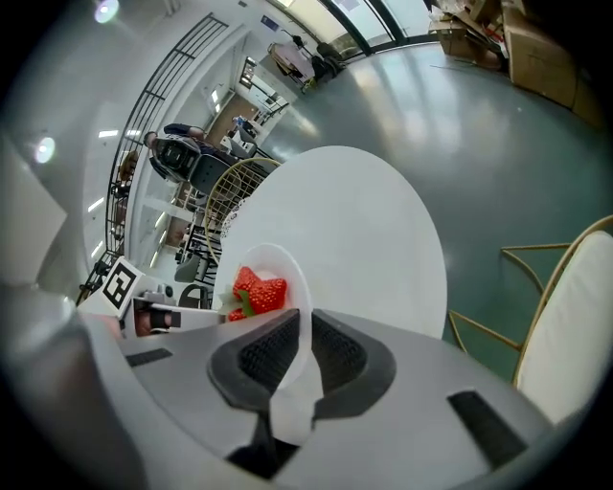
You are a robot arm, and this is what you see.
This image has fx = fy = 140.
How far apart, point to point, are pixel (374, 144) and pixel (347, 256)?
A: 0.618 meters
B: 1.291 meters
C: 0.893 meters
B
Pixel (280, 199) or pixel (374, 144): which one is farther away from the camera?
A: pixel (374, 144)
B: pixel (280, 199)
A
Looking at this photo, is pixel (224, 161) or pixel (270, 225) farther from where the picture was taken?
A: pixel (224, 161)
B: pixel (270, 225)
A
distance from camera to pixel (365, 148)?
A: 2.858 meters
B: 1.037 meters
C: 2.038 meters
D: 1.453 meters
B
